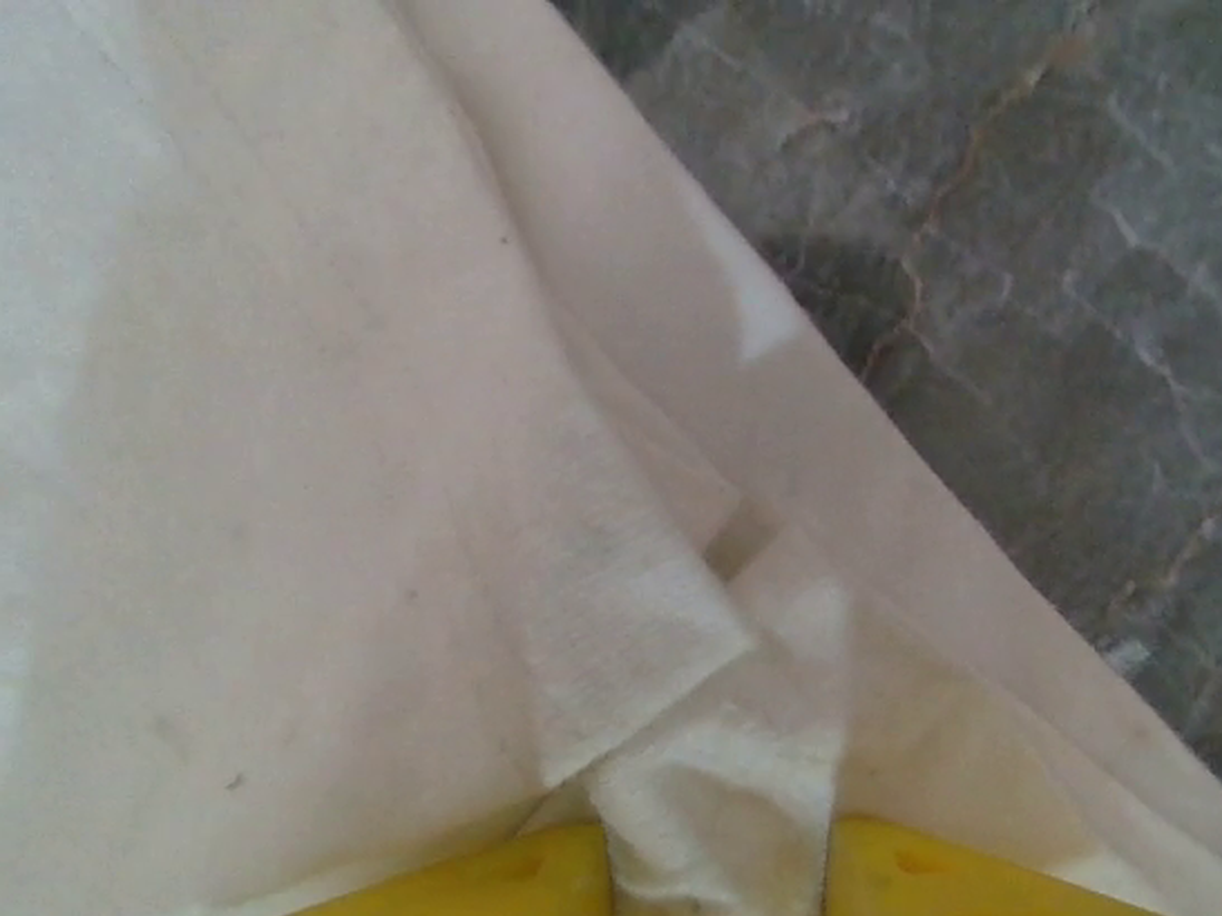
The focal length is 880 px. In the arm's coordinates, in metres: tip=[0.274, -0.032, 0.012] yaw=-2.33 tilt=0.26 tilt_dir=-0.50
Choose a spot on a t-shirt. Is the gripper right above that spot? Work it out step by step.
T-shirt: pixel (729, 850)
Going straight down, the gripper lands at: (718, 857)
Error right in the image: about 0.002 m
Error up in the image: about 0.004 m
Image right, in the arm's axes = (cos(yaw), sin(yaw)) = (cos(-2.33), sin(-2.33)) = (-0.688, -0.725)
Image up, in the arm's axes = (-sin(yaw), cos(yaw)) = (0.725, -0.688)
Move = error right * image right + error up * image up = 0.002 * (-0.688, -0.725) + 0.004 * (0.725, -0.688) = (0.002, -0.004) m
New position = tip + move = (0.274, -0.032) + (0.002, -0.004) = (0.276, -0.036) m
Distance to move = sqrt(0.002^2 + (-0.004)^2) = 0.004 m
Lined up (within 0.02 m)? 0.004 < 0.02, so yes
